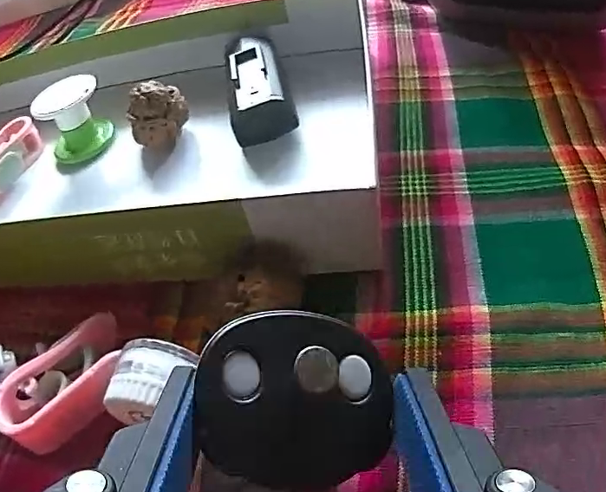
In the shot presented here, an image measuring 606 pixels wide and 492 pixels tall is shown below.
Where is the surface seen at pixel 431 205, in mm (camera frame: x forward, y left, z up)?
(183, -45, 14)

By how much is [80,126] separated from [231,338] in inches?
6.79

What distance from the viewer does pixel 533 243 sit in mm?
164

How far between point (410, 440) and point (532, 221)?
10.1 centimetres

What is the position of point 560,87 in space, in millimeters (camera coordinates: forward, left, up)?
(218, -119, 73)

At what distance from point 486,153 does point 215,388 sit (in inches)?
5.58

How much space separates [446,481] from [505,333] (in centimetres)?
7.5

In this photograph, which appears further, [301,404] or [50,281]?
[50,281]

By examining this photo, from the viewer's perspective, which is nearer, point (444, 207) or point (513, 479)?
point (513, 479)

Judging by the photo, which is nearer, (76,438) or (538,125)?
(76,438)

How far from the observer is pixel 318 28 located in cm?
24.9

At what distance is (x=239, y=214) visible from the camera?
0.16 m

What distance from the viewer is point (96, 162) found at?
236 mm

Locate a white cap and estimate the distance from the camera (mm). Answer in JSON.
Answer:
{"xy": [146, 369], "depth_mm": 129}

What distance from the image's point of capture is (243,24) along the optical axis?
252mm

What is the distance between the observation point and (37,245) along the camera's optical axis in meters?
0.17

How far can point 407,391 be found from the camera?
108 mm

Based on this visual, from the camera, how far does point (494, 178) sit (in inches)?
7.36
